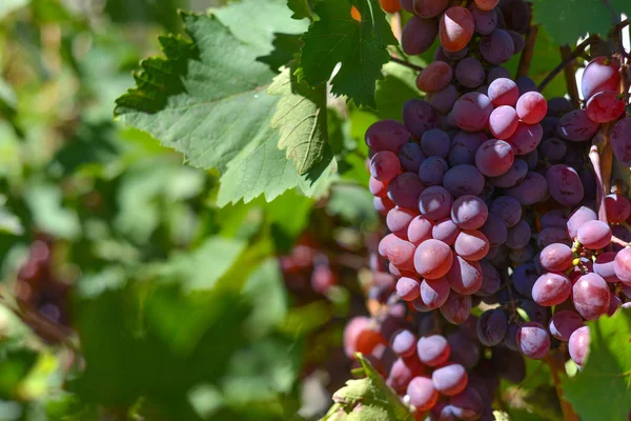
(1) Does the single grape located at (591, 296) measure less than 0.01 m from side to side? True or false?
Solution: False.
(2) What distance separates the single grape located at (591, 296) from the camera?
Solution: 17.7 in.
